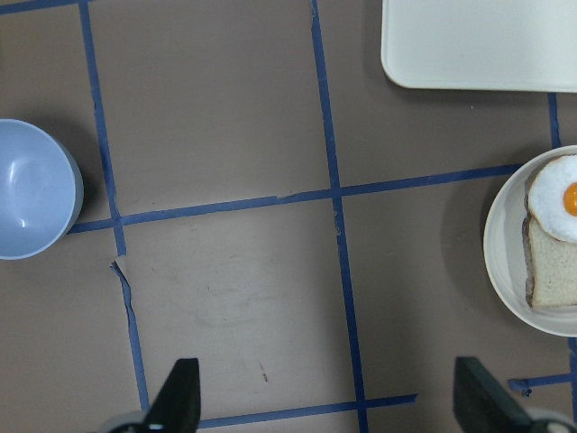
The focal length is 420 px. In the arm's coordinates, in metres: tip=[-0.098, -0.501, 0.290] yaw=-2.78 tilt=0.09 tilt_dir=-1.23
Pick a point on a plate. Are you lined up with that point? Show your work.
Plate: pixel (506, 265)
Spot straight below the gripper: (304, 264)
Offset right in the picture ≈ 0.215 m
Offset up in the picture ≈ -0.004 m
Picture right, in the arm's axes = (cos(yaw), sin(yaw)) = (cos(-2.78), sin(-2.78)) = (-0.935, -0.354)
Picture up, in the arm's axes = (-sin(yaw), cos(yaw)) = (0.354, -0.935)
Move = offset right × picture right + offset up × picture up = 0.215 × (-0.935, -0.354) + (-0.004) × (0.354, -0.935) = (-0.202, -0.072) m
New position = tip + move = (-0.098, -0.501) + (-0.202, -0.072) = (-0.300, -0.573) m
Distance to move = √((-0.202)² + (-0.072)²) = 0.214 m
Lined up (within 0.02 m)? 0.214 ≥ 0.02, so no
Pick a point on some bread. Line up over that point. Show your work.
Bread: pixel (550, 257)
Spot straight below the gripper: (304, 264)
Offset right in the picture ≈ 0.255 m
Offset up in the picture ≈ 0.004 m
Picture right, in the arm's axes = (cos(yaw), sin(yaw)) = (cos(-2.78), sin(-2.78)) = (-0.935, -0.354)
Picture up, in the arm's axes = (-sin(yaw), cos(yaw)) = (0.354, -0.935)
Move = offset right × picture right + offset up × picture up = 0.255 × (-0.935, -0.354) + 0.004 × (0.354, -0.935) = (-0.237, -0.094) m
New position = tip + move = (-0.098, -0.501) + (-0.237, -0.094) = (-0.335, -0.595) m
Distance to move = √((-0.237)² + (-0.094)²) = 0.255 m
Lined up already (within 0.02 m)? 0.255 ≥ 0.02, so no
